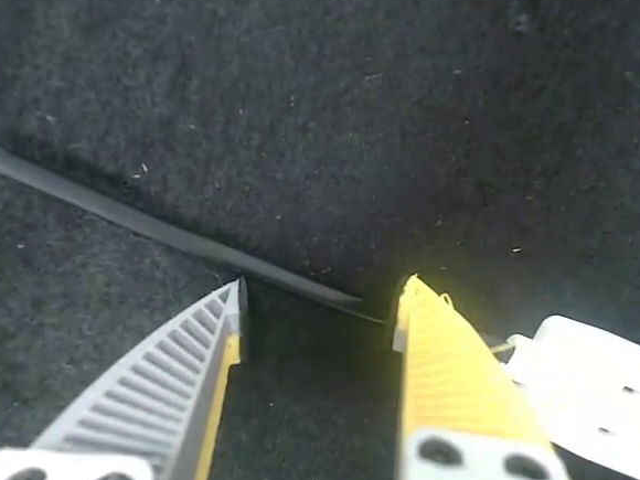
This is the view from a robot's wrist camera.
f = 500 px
nearer to lens (the surface at (306, 248) / the surface at (85, 12))	surface at (85, 12)
nearer to lens (the surface at (59, 25) / the surface at (615, 417))	surface at (59, 25)
straight-line distance the surface at (262, 91) to the surface at (615, 417) (cm)	10.9
d(the surface at (59, 25), the surface at (402, 313)) (cm)	9.1
measured depth of the surface at (99, 151) (cm)	10.5
